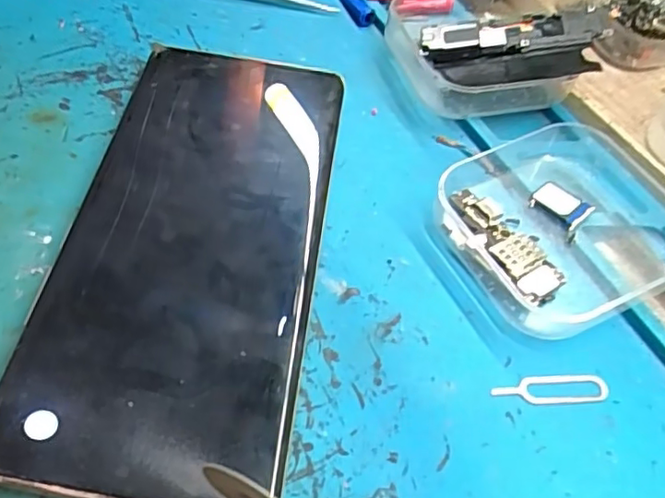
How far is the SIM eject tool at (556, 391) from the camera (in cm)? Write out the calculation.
Edges: (489, 392), (608, 388)
Actual size parallel to the image plane ≈ 3.3 cm
Size in the image = √((608 - 489)² + (392 - 388)²) = 119 px
Focal length ≈ 590 px
Distance = focal length × actual size / size in the image = 590 × 3.3 / 119 = 16.4 cm
